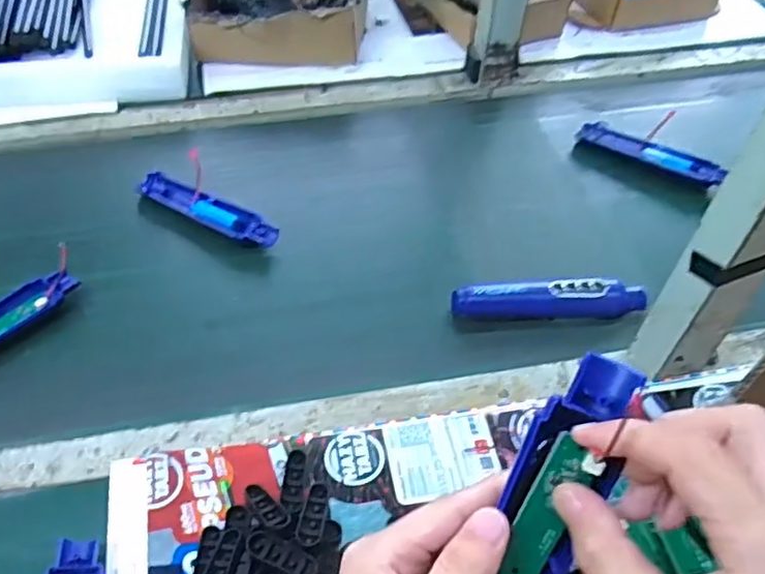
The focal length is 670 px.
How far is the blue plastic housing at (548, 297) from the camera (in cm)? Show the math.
Endpoints: (450, 301), (647, 298)
Physical size: about 17.4 cm
Size in the image = sqrt((647 - 450)^2 + (301 - 298)^2) = 197 px
Depth = focal length * physical size / size in the image = 670 * 17.4 / 197 = 59.2 cm
